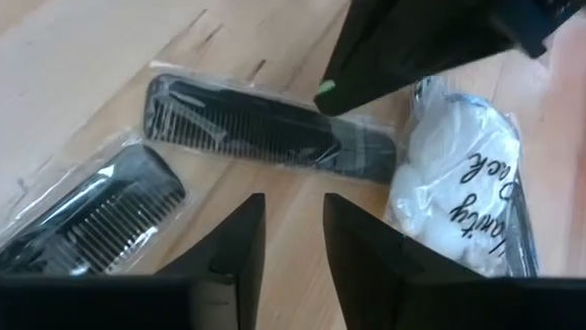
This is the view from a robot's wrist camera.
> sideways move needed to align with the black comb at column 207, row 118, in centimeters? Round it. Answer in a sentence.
The left/right gap between the gripper fingers and the black comb at column 207, row 118 measures 4cm left.
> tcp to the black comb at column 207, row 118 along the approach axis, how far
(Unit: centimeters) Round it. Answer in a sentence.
Counting only the direction the gripper points, the black comb at column 207, row 118 is ahead of the jaw tips by 4cm.
